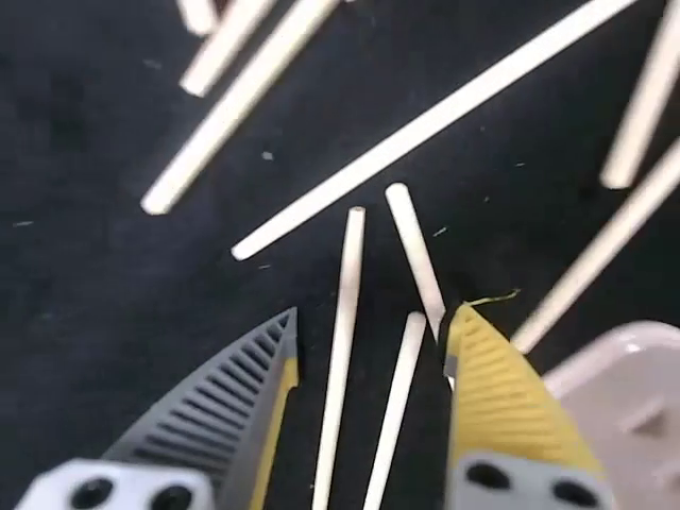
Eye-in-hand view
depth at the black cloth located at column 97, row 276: 14.2 centimetres
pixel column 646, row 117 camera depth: 12.0 centimetres
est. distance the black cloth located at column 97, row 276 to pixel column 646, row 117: 15.3 centimetres
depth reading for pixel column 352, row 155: 12.5 centimetres
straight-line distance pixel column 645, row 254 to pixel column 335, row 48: 10.2 centimetres
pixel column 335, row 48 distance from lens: 11.5 centimetres
